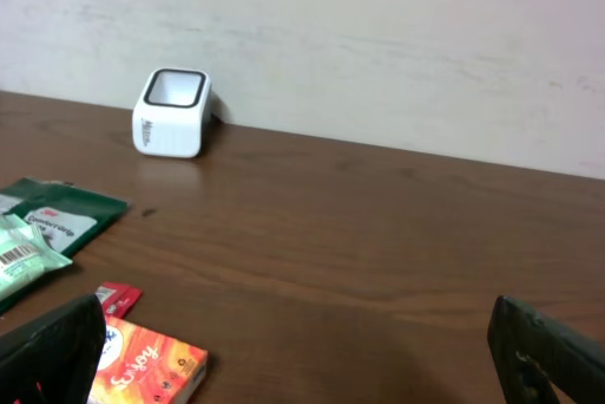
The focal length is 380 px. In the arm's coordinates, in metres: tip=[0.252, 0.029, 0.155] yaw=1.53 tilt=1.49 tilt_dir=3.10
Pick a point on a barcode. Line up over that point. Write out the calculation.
Barcode: at (25, 249)
Going straight down, the gripper lands: below the image
Offset right in the image ≈ -0.202 m
Offset up in the image ≈ 0.166 m
Image right, in the arm's axes = (cos(yaw), sin(yaw)) = (cos(1.53), sin(1.53)) = (0.041, 0.999)
Image up, in the arm's axes = (-sin(yaw), cos(yaw)) = (-0.999, 0.041)
Move = offset right × image right + offset up × image up = -0.202 × (0.041, 0.999) + 0.166 × (-0.999, 0.041) = (-0.174, -0.195) m
Target = tip + move = (0.252, 0.029) + (-0.174, -0.195) = (0.078, -0.166) m
Distance to move = √((-0.174)² + (-0.195)²) = 0.261 m
Lined up before the move (within 0.02 m)? 0.261 ≥ 0.02, so no
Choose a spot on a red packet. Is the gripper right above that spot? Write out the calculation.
Red packet: at (119, 295)
Going straight down, the gripper lands: below the image
Offset right in the image ≈ -0.128 m
Offset up in the image ≈ 0.152 m
Image right, in the arm's axes = (cos(yaw), sin(yaw)) = (cos(1.53), sin(1.53)) = (0.041, 0.999)
Image up, in the arm's axes = (-sin(yaw), cos(yaw)) = (-0.999, 0.041)
Move = offset right × image right + offset up × image up = -0.128 × (0.041, 0.999) + 0.152 × (-0.999, 0.041) = (-0.157, -0.122) m
Target = tip + move = (0.252, 0.029) + (-0.157, -0.122) = (0.095, -0.093) m
Distance to move = √((-0.157)² + (-0.122)²) = 0.199 m
Lined up (within 0.02 m)? 0.199 ≥ 0.02, so no
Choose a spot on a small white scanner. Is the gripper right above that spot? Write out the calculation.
Small white scanner: at (171, 110)
Going straight down, the gripper lands: below the image
Offset right in the image ≈ -0.153 m
Offset up in the image ≈ 0.402 m
Image right, in the arm's axes = (cos(yaw), sin(yaw)) = (cos(1.53), sin(1.53)) = (0.041, 0.999)
Image up, in the arm's axes = (-sin(yaw), cos(yaw)) = (-0.999, 0.041)
Move = offset right × image right + offset up × image up = -0.153 × (0.041, 0.999) + 0.402 × (-0.999, 0.041) = (-0.408, -0.136) m
Target = tip + move = (0.252, 0.029) + (-0.408, -0.136) = (-0.156, -0.107) m
Distance to move = √((-0.408)² + (-0.136)²) = 0.430 m
Lined up (within 0.02 m)? 0.430 ≥ 0.02, so no
